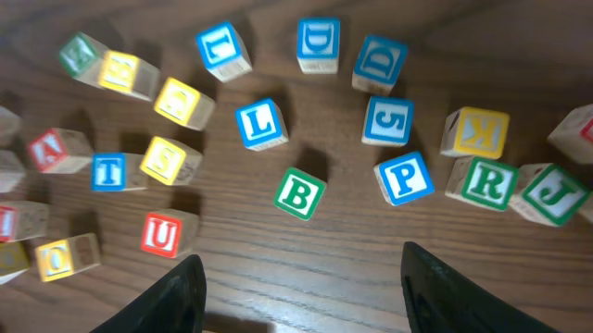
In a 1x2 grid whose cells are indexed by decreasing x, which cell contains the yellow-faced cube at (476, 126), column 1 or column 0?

column 0

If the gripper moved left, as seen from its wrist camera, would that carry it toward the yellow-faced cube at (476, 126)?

no

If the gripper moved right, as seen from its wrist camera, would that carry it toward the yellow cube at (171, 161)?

no

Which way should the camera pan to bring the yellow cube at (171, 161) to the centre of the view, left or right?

left

